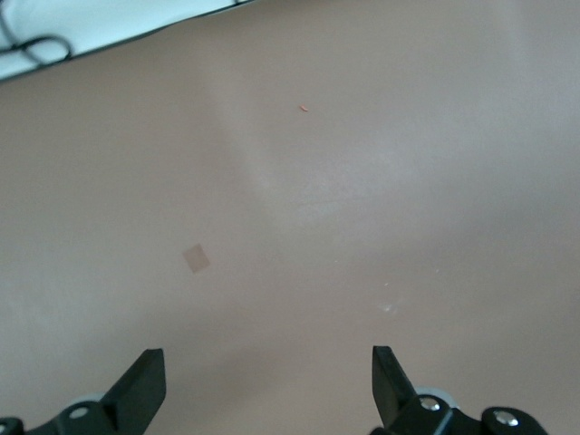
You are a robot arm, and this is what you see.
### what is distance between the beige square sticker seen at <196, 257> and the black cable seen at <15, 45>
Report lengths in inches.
11.6 inches.

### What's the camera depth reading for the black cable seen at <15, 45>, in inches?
14.5 inches.

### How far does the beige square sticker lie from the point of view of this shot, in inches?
16.7 inches.

